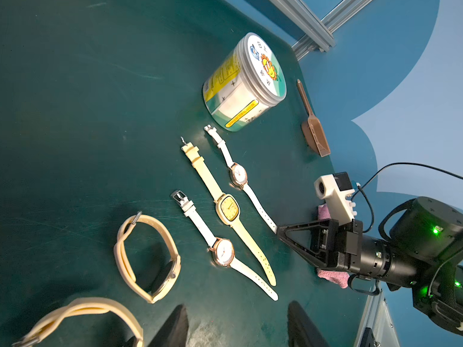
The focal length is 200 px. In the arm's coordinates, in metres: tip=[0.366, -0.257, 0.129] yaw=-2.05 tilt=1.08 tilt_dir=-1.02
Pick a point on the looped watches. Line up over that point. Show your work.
Looped watches: pixel (153, 258)
Spot straight below the gripper: (156, 296)
Error right in the picture ~ 0.003 m
Error up in the picture ~ 0.029 m
Picture right, in the arm's axes = (cos(yaw), sin(yaw)) = (cos(-2.05), sin(-2.05)) = (-0.461, -0.887)
Picture up, in the arm's axes = (-sin(yaw), cos(yaw)) = (0.887, -0.461)
Move = error right * picture right + error up * picture up = 0.003 * (-0.461, -0.887) + 0.029 * (0.887, -0.461) = (0.024, -0.016) m
Goal = tip + move = (0.366, -0.257) + (0.024, -0.016) = (0.390, -0.273) m
Distance to move = sqrt(0.024**2 + (-0.016)**2) = 0.029 m
Lined up to begin with (within 0.02 m)? 0.029 >= 0.02, so no
